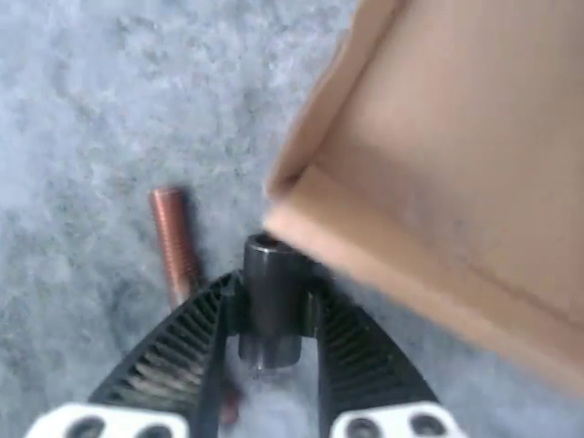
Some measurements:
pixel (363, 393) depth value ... 0.08 meters
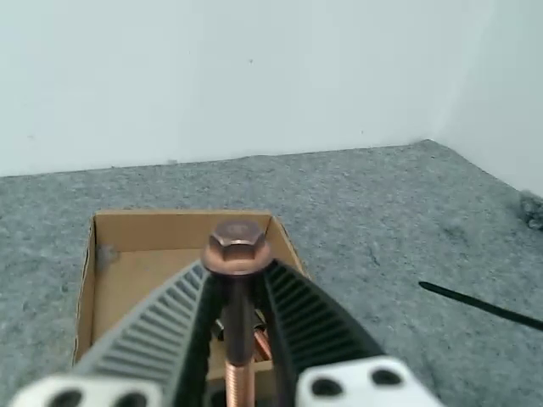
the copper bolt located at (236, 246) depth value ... 0.11 meters
